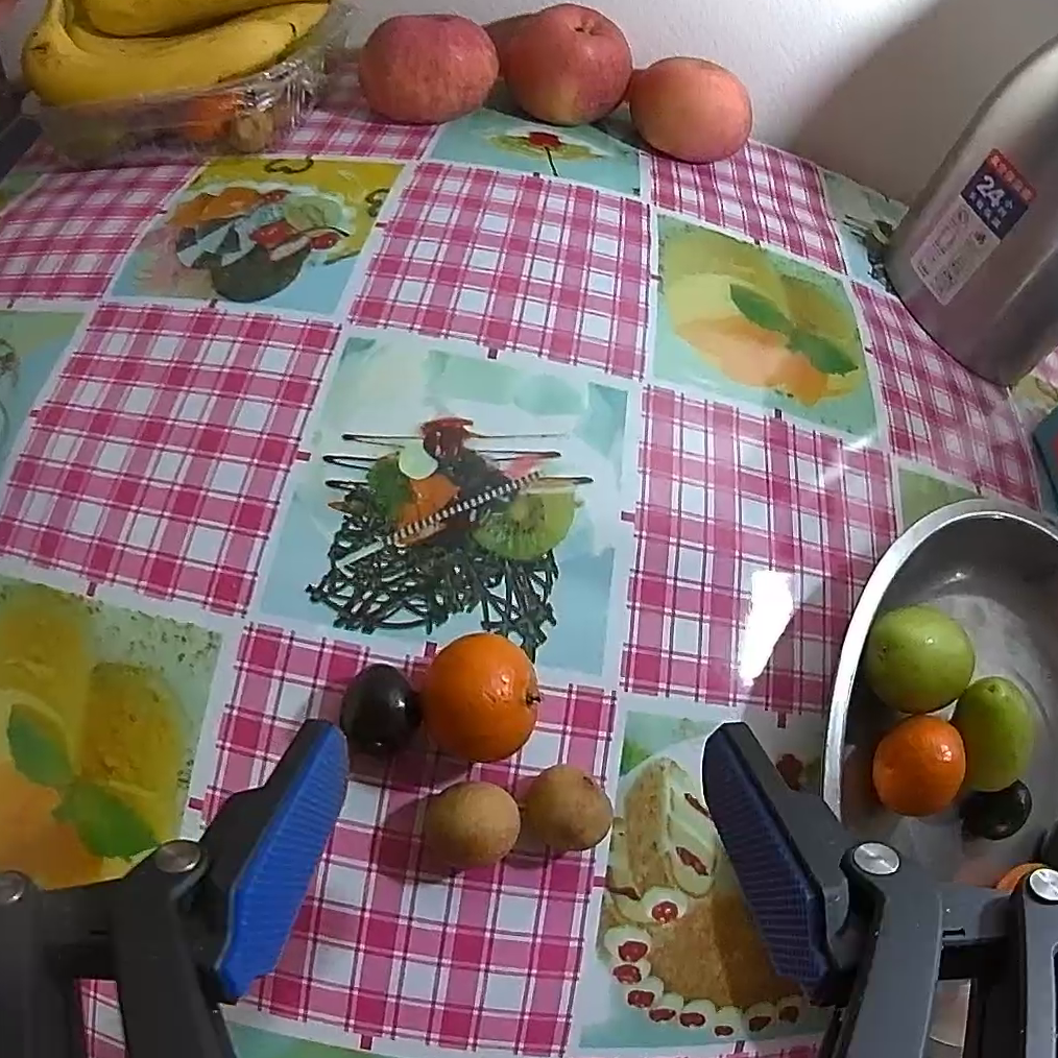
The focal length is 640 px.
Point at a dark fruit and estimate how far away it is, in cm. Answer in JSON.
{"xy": [383, 706], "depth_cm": 17.0}
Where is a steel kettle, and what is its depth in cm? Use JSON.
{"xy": [986, 225], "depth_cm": 23.4}
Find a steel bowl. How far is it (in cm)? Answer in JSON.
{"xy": [991, 564], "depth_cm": 23.1}
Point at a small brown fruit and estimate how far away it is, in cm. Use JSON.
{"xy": [569, 810], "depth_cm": 16.8}
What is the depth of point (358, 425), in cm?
22.5
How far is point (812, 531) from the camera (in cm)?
23.6
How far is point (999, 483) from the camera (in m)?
0.268
